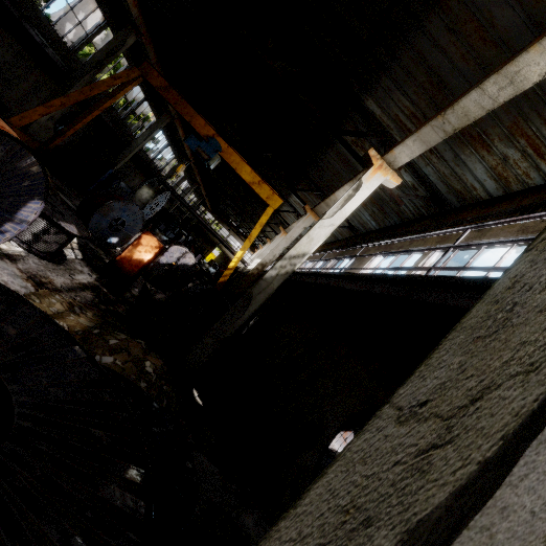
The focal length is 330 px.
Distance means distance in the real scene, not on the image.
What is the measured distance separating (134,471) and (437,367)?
154 cm

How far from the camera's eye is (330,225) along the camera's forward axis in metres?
8.91

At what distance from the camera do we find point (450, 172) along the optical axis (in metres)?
10.1

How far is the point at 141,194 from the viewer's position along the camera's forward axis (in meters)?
15.2

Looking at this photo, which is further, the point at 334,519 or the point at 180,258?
the point at 180,258

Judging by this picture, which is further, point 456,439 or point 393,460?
point 393,460

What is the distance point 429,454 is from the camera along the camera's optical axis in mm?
907

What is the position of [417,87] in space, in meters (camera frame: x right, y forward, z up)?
(3.77, 8.69, 4.85)

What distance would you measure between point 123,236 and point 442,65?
11244 mm

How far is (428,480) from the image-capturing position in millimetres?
852

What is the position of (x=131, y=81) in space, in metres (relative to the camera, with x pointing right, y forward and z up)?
(-6.84, 15.99, 9.25)

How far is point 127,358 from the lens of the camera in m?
5.81

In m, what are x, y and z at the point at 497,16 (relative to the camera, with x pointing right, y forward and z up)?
(4.14, 6.16, 4.75)

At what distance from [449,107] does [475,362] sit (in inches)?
267

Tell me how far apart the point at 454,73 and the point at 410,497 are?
9.33 metres

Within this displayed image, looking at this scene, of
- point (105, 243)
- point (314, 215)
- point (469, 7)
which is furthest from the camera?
point (314, 215)

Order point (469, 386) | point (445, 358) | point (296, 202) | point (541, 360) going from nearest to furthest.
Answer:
point (541, 360)
point (469, 386)
point (445, 358)
point (296, 202)

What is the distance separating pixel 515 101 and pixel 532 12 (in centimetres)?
174

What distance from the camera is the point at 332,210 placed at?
29.4ft

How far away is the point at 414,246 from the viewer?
11308 mm

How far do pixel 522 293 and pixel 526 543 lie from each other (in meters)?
0.68

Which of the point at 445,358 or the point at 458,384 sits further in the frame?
the point at 445,358

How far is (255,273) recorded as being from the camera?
16685mm
